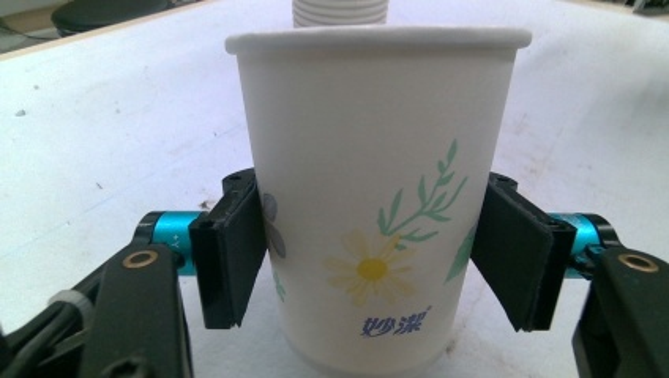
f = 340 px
Which is further into the scene, the spot at (x=601, y=117) or the spot at (x=174, y=196)?
Answer:
spot at (x=601, y=117)
Say the depth of the spot at (x=134, y=98). Answer in cm. No need to be exact. Just the number.
Answer:
23
Which is further into the scene, the spot at (x=532, y=66) or the spot at (x=163, y=153)?
Answer:
spot at (x=532, y=66)
How far does the camera sit from the spot at (x=8, y=214), in cm? No need to be exact. Just the number.
Answer:
16
Judge whether the spot at (x=119, y=90) lies more than 10 centimeters away from the camera.
Answer:
yes
